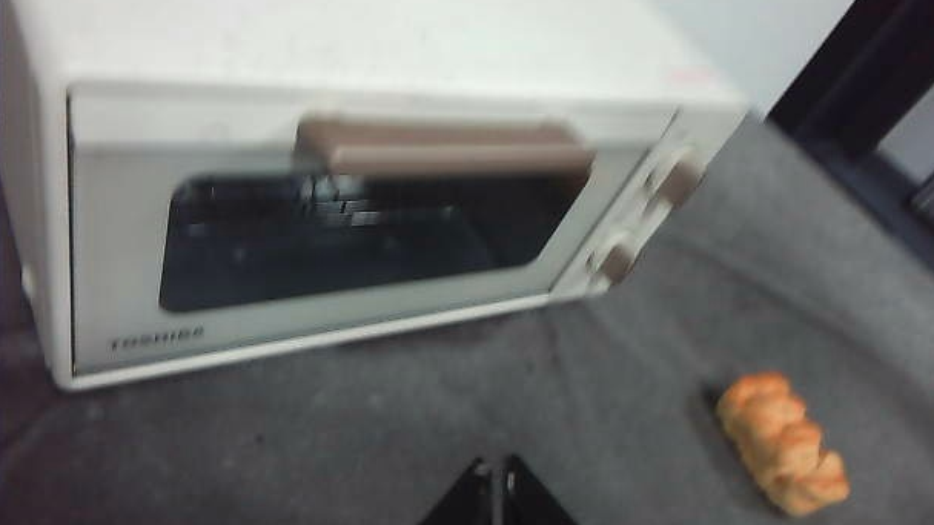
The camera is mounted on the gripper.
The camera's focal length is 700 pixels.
Check whether the bread near <771, 432> lies right of the TCP. Write 1 for yes and 0 for no. -> 1
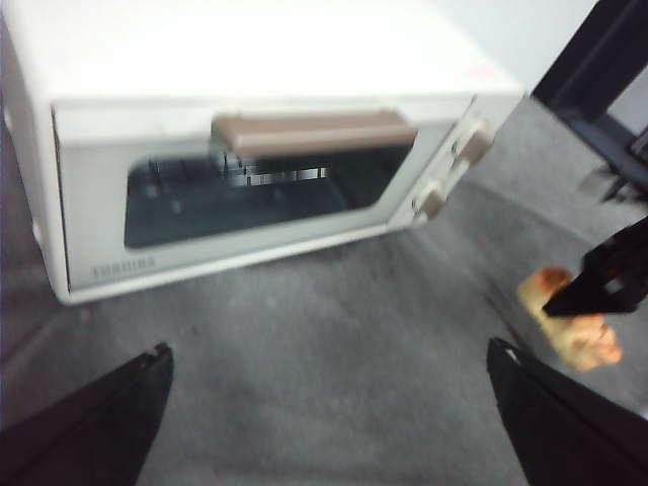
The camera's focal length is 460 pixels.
Check whether the bread lies right of the TCP. Write 1 for yes and 0 for no. -> 1
